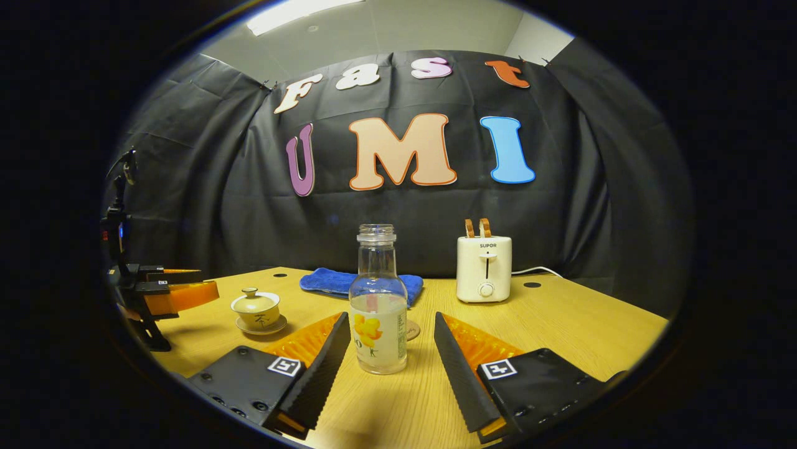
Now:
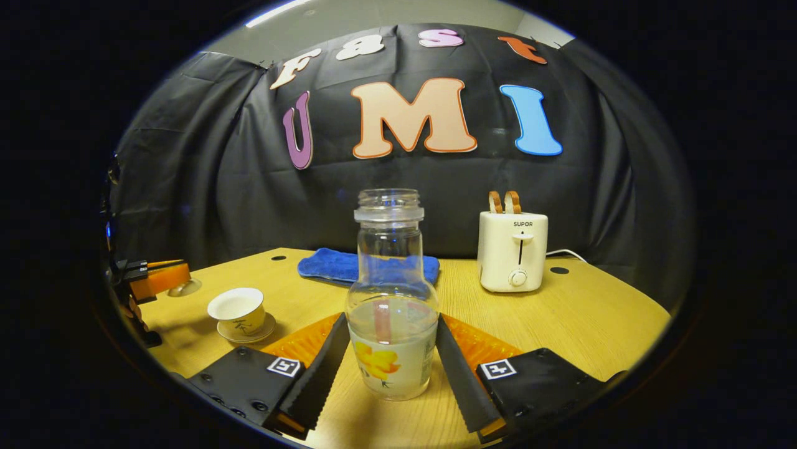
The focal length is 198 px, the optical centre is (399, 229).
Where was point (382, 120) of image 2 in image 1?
[375, 155]
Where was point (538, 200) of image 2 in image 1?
[511, 224]
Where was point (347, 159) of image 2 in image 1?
[344, 190]
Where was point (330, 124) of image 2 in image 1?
[329, 155]
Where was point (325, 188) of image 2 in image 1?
[323, 214]
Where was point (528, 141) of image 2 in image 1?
[502, 171]
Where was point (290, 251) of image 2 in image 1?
[290, 270]
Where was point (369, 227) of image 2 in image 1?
[365, 245]
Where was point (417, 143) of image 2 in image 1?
[405, 177]
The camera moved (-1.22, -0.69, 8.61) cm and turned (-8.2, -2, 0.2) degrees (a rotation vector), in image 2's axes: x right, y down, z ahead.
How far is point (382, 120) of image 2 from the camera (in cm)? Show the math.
Same point in image 1: (375, 155)
Lens distortion: too large to triangulate
Estimated depth: about 53.0 cm
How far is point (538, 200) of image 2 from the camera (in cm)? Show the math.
Same point in image 1: (511, 224)
Lens distortion: too large to triangulate
Estimated depth: about 45.5 cm
